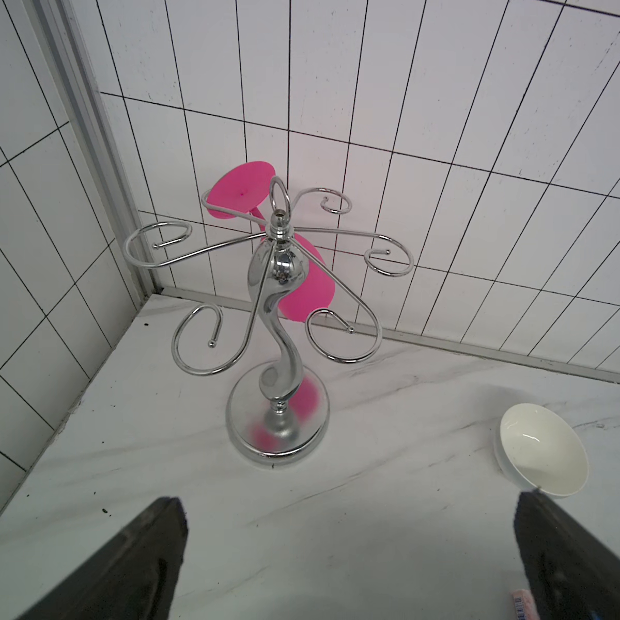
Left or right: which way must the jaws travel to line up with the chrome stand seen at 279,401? left
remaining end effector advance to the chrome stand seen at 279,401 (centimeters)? approximately 28.9 cm
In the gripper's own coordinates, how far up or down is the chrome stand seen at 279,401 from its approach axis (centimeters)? 21.3 cm down
